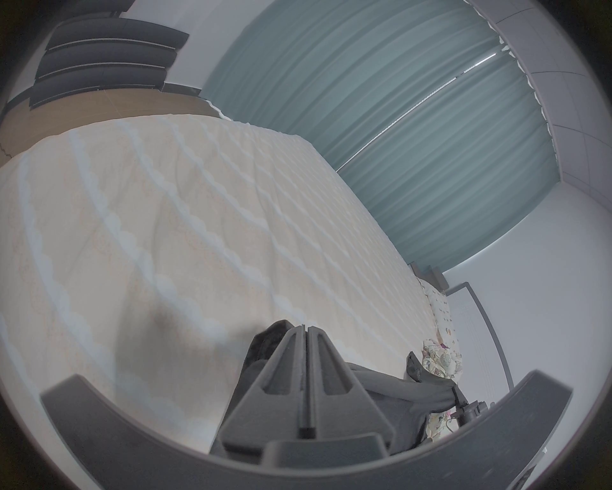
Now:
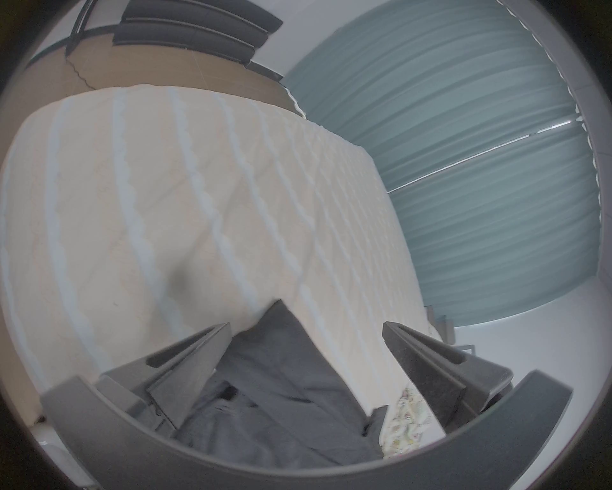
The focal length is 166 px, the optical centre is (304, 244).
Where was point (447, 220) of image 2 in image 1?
[400, 178]
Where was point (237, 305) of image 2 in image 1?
[206, 352]
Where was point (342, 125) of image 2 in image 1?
[272, 120]
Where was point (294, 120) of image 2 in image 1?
[214, 123]
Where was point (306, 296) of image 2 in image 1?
[285, 307]
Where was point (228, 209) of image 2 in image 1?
[156, 241]
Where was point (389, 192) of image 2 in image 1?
[337, 171]
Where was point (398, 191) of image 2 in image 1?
[345, 167]
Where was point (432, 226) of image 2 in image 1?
[388, 189]
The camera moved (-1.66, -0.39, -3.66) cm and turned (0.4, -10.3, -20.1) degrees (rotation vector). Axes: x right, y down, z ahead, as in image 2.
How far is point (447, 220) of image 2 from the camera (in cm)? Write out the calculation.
In image 1: (400, 178)
Lens distortion: too large to triangulate
Depth ≈ 115.1 cm
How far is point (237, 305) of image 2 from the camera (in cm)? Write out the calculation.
In image 1: (206, 352)
Lens distortion: too large to triangulate
Depth ≈ 16.1 cm
